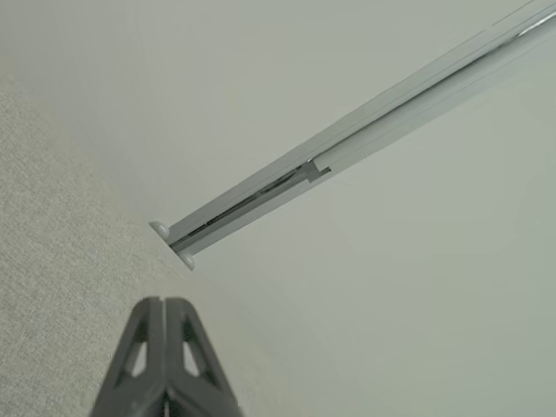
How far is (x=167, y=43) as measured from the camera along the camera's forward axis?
2.216 feet

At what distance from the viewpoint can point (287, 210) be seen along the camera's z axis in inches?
31.91

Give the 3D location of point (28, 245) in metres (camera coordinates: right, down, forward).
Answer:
(-0.139, 0.019, 0.251)

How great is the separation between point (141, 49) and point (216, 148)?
0.176m

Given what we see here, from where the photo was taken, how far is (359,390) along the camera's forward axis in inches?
39.92

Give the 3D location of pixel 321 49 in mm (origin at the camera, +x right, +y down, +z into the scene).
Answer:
(53, -211, 705)

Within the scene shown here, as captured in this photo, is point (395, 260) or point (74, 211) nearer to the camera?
point (74, 211)

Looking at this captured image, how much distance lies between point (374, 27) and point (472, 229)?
36.3 cm

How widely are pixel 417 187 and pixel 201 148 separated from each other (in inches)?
13.29

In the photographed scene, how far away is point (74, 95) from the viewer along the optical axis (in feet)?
2.256

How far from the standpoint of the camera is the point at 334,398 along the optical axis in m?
1.021

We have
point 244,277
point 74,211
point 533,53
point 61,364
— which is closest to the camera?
point 61,364

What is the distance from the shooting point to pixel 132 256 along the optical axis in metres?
0.364

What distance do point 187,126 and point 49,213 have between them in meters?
0.457

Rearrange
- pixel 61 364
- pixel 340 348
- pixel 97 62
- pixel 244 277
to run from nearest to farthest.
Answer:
pixel 61 364 < pixel 97 62 < pixel 244 277 < pixel 340 348

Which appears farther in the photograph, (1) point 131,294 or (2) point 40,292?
(1) point 131,294

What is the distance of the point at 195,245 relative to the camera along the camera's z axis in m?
0.830

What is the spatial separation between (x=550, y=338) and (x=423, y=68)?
1.914 ft

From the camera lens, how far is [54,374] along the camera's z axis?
212 mm

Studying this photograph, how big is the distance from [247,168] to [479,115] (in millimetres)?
331

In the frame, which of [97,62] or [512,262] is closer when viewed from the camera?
[97,62]

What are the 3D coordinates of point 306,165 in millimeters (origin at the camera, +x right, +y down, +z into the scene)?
(41, -64, 789)

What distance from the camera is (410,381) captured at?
1011 mm
